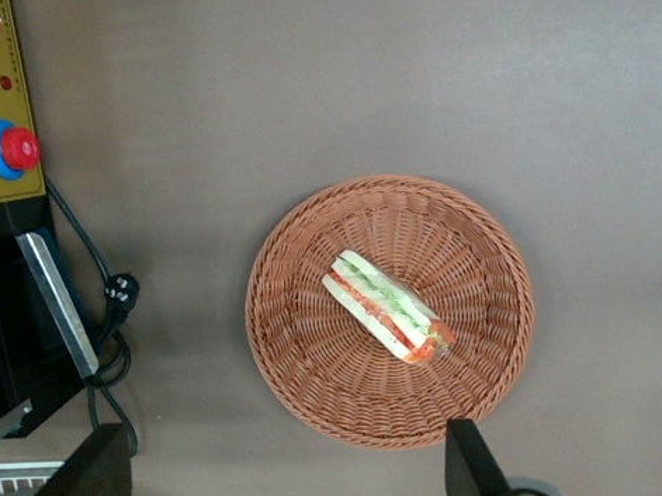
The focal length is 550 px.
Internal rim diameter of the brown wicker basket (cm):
27.3
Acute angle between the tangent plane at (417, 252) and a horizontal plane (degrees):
1
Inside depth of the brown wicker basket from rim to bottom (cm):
4.0
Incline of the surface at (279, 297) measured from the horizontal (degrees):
49
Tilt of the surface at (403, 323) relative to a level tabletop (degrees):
47
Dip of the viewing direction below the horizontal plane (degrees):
77
